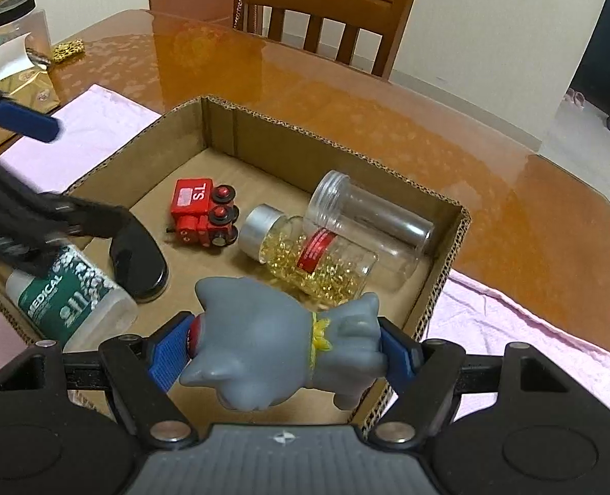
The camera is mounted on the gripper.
Input: 70 cm: is point (x=477, y=38) farther than that from the camera?
Output: yep
Input: Tell me how far into the scene point (x=425, y=375) sits, measured from the camera. (Unit: centimeters)
Output: 7.9
Input: What distance separates point (x=604, y=222) from point (x=339, y=216) in centimeters?
Output: 39.3
